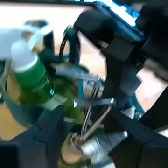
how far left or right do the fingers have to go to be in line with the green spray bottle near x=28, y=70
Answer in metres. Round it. 0.04 metres left
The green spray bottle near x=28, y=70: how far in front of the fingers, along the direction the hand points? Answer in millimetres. 14 millimetres
